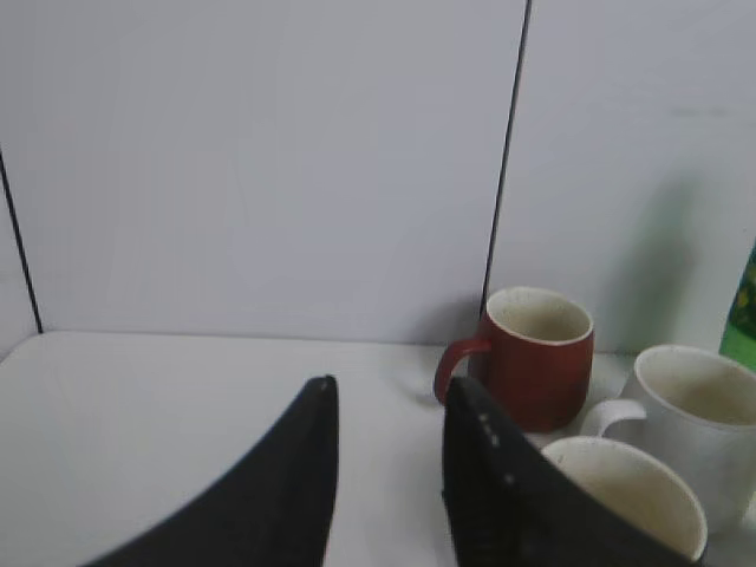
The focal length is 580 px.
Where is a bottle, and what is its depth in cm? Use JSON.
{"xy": [738, 339], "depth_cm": 40.8}
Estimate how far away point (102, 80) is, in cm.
43.4
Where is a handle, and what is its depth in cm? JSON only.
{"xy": [461, 349], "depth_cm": 41.8}
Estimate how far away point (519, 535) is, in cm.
6.7
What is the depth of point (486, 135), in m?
0.453
